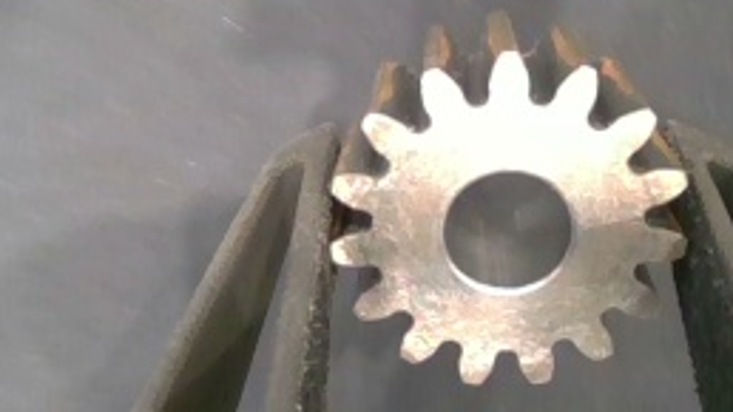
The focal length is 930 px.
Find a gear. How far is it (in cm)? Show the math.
Location: (501, 137)
Endpoints: (446, 343), (580, 64)
Span in the image = sqrt((580 - 446)^2 + (343 - 64)^2) = 310 px
Physical span: about 3.6 cm
Distance from the camera = focal length * physical span / span in the image = 930 * 3.6 / 310 = 10.8 cm
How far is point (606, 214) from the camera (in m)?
0.102
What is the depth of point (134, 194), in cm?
18.7
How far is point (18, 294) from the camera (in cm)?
19.3
